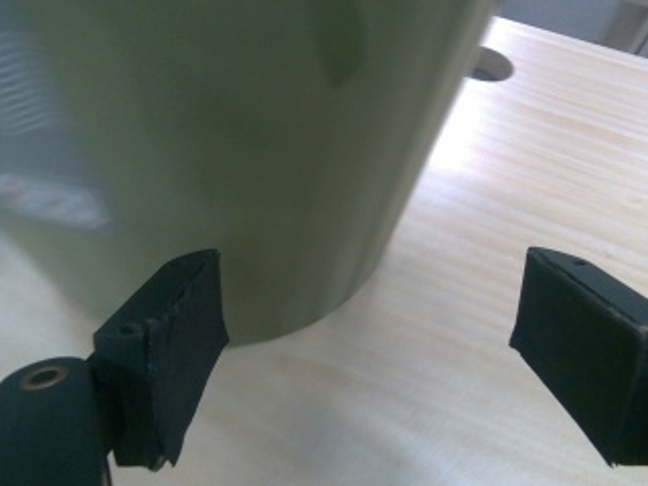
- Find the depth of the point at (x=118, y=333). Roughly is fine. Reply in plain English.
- Around 6 cm.
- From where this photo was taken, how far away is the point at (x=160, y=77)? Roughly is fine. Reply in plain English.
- Estimated at 7 cm.
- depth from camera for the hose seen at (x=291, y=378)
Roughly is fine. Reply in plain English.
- This image doesn't seem to have a hose in it.
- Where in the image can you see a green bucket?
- (x=235, y=142)
